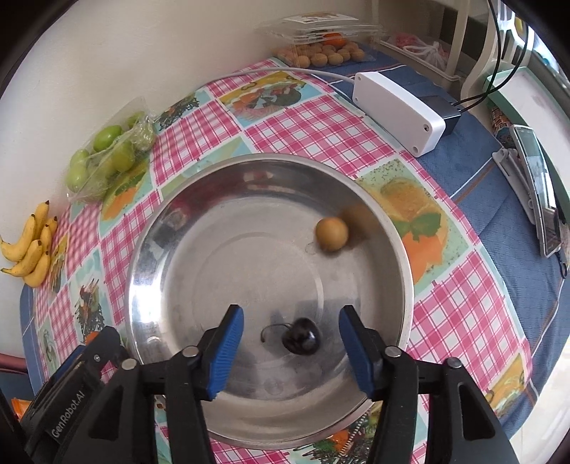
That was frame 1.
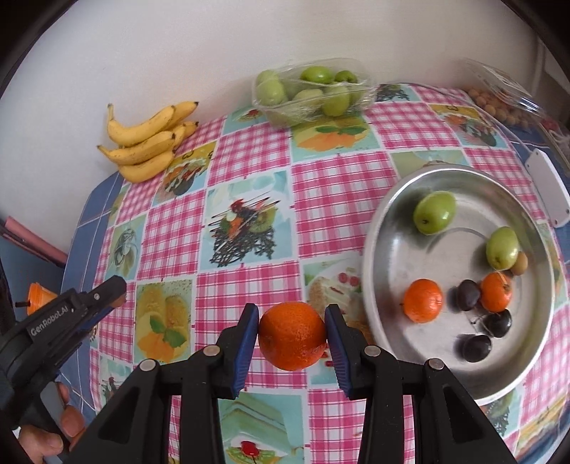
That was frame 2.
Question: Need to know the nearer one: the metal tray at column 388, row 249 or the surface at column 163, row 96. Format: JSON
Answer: {"estimate": "metal tray at column 388, row 249"}

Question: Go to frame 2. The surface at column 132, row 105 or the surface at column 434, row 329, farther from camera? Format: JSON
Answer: {"estimate": "surface at column 132, row 105"}

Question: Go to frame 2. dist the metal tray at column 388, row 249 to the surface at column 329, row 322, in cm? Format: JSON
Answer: {"estimate_cm": 11.7}

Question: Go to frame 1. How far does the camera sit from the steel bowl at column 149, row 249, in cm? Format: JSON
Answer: {"estimate_cm": 17.7}

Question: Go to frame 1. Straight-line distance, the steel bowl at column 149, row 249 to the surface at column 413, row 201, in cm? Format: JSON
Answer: {"estimate_cm": 25.1}

